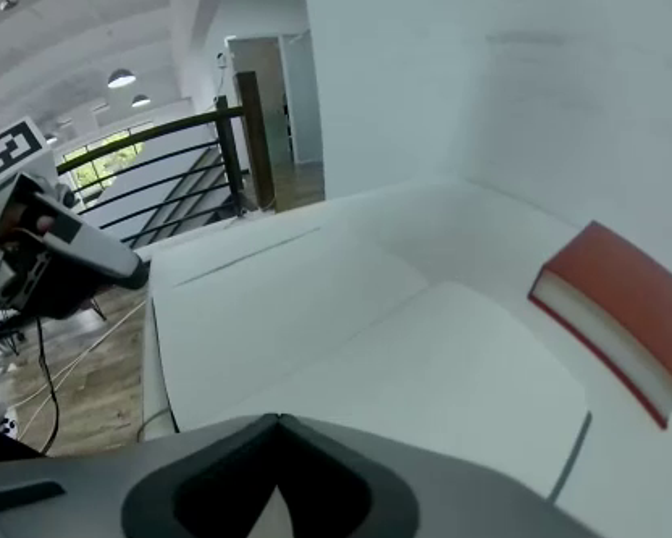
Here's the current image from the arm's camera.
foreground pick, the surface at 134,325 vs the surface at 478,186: The surface at 478,186.
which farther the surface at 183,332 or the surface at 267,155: The surface at 267,155.
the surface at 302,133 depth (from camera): 13.0 feet.
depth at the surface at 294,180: 11.3 feet.
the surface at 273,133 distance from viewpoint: 13.2 feet.
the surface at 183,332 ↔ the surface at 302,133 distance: 14.8 feet.
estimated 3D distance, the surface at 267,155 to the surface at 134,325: 5.3 feet.
